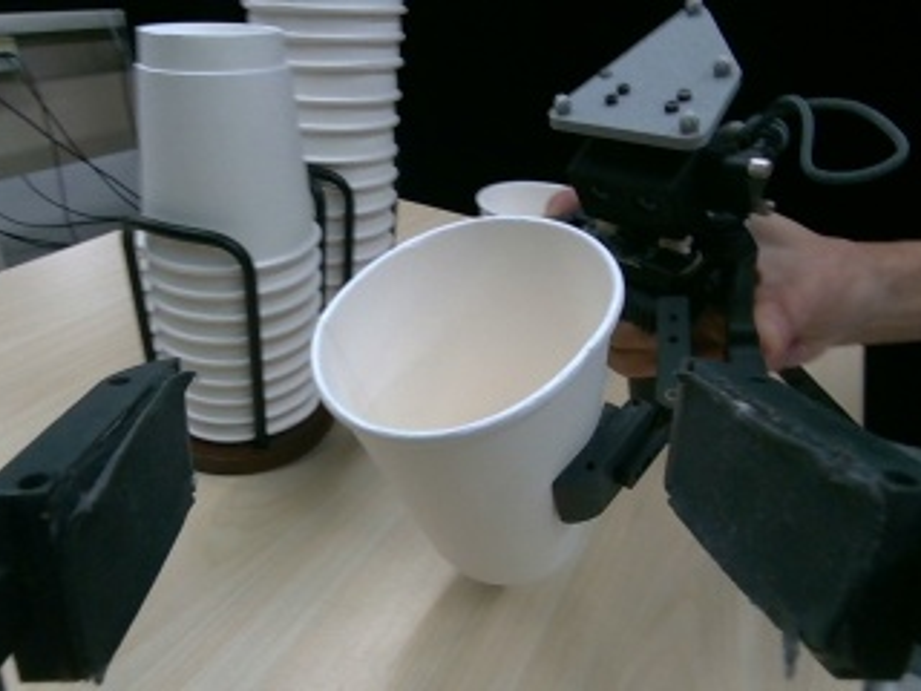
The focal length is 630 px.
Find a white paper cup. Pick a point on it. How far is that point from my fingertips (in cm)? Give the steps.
Where the fingertips would meet: at (433, 388), depth ≈ 11.4 cm
White paper cup: at (467, 326), depth ≈ 22.1 cm
Ahead = object depth - fingertip depth = 22.1 - 11.4 = 10.7 cm
Right of the fingertips ≈ 2.1 cm
Down from the fingertips ≈ -1.4 cm
Total distance = √(ahead² + right² + down²) = √(10.7² + 2.1² + (-1.4)²) = 11.0 cm
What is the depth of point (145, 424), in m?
0.081
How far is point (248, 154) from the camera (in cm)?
24.9
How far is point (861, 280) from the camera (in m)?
0.243
